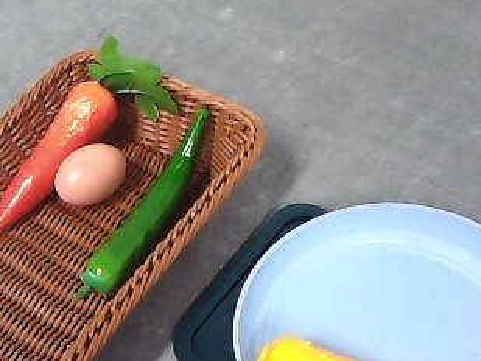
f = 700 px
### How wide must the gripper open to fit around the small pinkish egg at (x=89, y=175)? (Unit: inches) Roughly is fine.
2 inches

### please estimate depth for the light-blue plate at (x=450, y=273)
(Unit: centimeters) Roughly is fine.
48 centimeters

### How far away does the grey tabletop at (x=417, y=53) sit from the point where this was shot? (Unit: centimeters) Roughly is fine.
60 centimeters

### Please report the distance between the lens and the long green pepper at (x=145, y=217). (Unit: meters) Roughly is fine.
0.51 meters

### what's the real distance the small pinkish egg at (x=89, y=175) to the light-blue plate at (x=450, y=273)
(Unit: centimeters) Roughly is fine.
26 centimeters

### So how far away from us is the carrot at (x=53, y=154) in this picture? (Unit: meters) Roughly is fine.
0.54 meters

